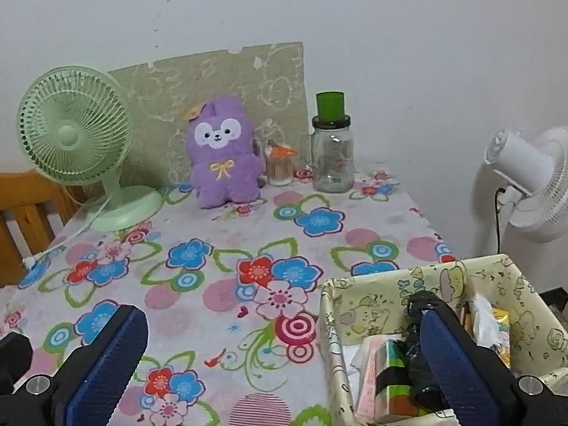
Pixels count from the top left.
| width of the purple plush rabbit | 5in. |
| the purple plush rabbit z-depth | 26in. |
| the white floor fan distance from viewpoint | 25in. |
